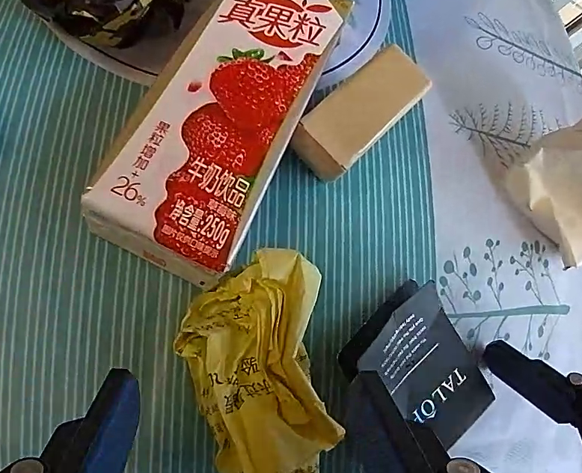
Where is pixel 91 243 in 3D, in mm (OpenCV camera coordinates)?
(-77, 2, 167)

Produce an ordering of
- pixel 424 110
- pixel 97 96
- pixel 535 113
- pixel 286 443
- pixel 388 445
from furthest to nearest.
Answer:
1. pixel 535 113
2. pixel 424 110
3. pixel 97 96
4. pixel 286 443
5. pixel 388 445

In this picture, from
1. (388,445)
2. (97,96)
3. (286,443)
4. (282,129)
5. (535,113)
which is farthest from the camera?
(535,113)

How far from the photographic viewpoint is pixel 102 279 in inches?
6.51

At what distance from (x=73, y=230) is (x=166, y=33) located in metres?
0.105

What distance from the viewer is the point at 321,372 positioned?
0.607ft

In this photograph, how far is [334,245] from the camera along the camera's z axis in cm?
20.1

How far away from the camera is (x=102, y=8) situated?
14.9 cm

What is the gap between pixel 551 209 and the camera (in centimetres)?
22.6

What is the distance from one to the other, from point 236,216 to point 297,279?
0.028 m

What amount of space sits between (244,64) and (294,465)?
0.141 metres

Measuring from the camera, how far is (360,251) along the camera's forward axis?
0.204 meters

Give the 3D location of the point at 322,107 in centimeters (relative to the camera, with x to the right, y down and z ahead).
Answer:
(1.3, -5.0, 17.5)

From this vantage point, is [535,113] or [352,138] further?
[535,113]

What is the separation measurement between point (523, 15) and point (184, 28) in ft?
0.899

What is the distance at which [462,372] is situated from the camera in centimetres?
19.8

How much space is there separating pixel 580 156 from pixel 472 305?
0.096 m

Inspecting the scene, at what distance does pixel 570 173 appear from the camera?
210mm

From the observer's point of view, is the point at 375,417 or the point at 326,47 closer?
the point at 375,417

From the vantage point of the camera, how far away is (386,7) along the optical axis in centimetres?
25.2

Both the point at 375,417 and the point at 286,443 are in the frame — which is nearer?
the point at 375,417

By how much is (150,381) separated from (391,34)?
8.76 inches

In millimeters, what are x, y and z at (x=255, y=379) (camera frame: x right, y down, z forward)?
(-11, 45, 139)
